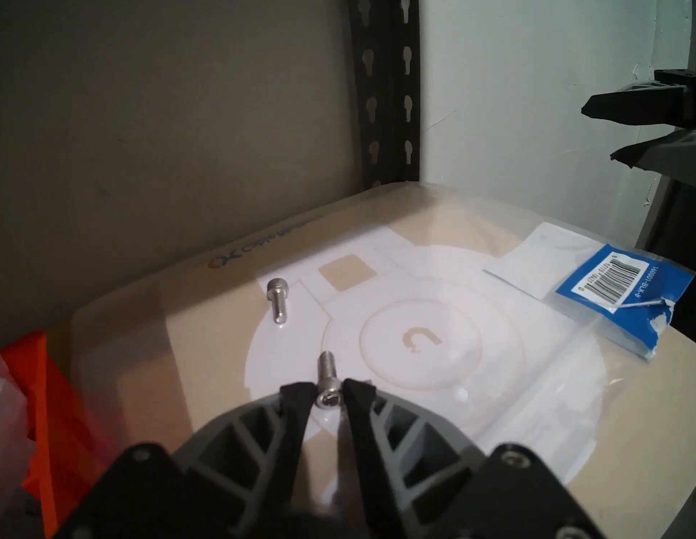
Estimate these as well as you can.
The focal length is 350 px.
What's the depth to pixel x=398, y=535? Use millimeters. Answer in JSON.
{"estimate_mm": 59}
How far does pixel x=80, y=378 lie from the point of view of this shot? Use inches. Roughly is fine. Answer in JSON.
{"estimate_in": 5}
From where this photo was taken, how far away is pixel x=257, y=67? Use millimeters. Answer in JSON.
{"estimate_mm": 247}
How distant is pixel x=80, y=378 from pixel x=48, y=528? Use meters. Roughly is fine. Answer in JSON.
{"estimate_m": 0.09}
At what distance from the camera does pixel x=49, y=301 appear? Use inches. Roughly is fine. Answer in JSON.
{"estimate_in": 9}
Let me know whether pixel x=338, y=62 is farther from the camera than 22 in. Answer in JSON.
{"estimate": false}
